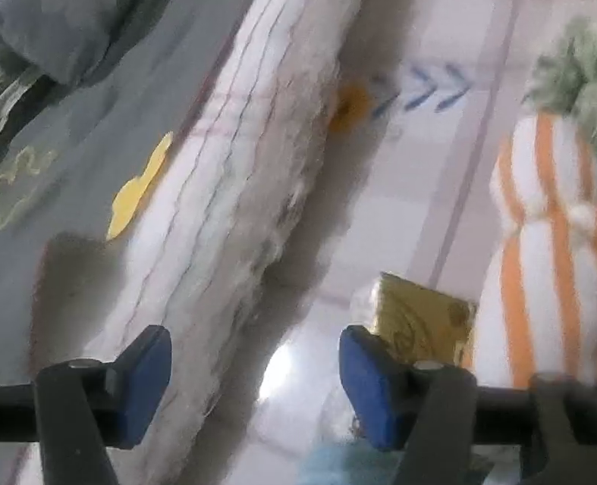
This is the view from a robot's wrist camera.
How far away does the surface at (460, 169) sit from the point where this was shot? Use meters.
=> 0.272
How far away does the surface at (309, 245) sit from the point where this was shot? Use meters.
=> 0.295
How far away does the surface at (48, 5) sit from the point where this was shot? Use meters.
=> 0.462
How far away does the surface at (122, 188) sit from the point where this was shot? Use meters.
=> 0.313
